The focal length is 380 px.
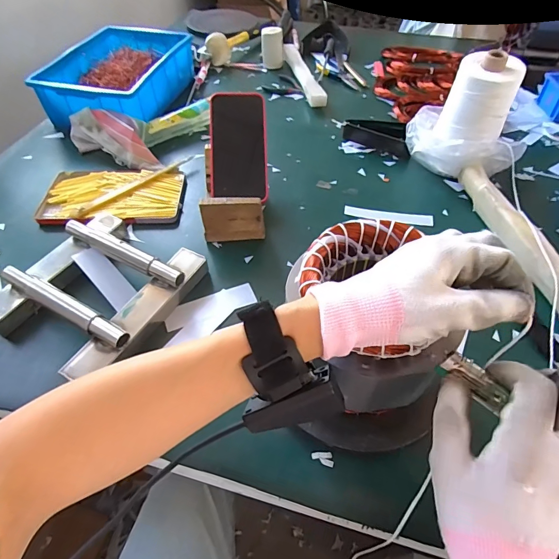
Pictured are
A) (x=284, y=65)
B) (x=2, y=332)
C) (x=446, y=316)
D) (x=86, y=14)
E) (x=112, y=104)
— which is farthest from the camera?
(x=86, y=14)

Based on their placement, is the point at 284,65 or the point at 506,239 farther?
the point at 284,65

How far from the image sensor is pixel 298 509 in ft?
1.107

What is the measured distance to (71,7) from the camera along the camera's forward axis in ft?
4.212

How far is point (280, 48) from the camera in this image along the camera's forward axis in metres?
0.831

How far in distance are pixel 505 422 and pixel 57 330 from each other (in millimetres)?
451

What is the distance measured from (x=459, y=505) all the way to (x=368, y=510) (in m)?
0.132

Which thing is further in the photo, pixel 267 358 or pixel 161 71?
pixel 161 71

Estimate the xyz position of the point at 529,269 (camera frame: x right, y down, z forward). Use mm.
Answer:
(311, -12, 474)

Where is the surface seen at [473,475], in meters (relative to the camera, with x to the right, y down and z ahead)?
(0.114, 0.115, 0.223)

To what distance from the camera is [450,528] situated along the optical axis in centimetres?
23.1

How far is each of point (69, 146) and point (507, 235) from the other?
0.728 meters

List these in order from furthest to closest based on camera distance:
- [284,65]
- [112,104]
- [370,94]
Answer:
[284,65] → [370,94] → [112,104]

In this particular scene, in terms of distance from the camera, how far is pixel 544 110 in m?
0.722

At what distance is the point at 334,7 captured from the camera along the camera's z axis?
2.371 meters

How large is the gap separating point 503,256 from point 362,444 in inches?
8.27

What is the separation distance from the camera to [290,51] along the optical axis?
0.878 metres

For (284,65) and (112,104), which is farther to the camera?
(284,65)

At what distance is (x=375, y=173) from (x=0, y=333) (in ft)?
1.848

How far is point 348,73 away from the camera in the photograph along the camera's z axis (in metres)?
0.838

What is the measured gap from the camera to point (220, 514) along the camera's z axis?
0.519 metres

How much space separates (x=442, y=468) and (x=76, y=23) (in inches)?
66.64

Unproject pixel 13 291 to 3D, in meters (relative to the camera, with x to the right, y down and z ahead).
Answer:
(-0.307, 0.013, 0.439)
